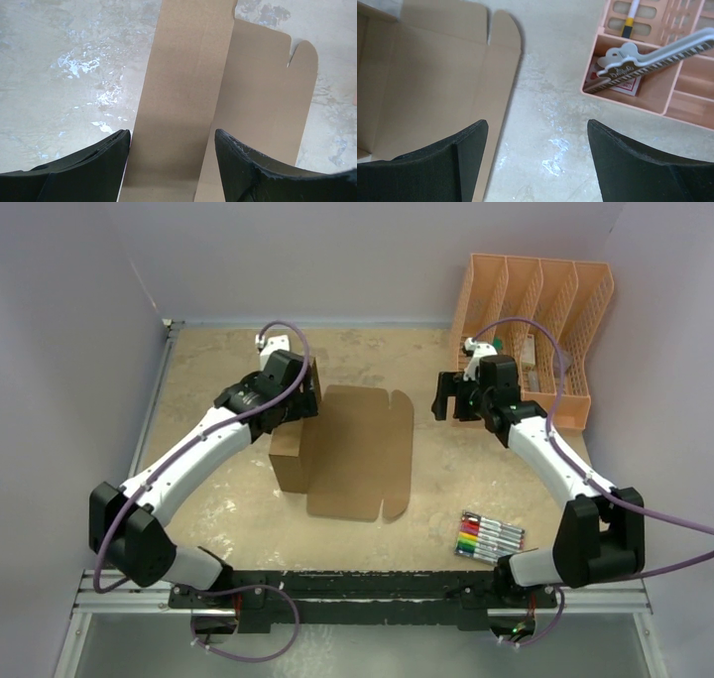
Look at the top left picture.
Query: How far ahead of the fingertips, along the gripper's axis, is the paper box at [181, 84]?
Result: about 2 cm
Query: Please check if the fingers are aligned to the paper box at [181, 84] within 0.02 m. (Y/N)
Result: N
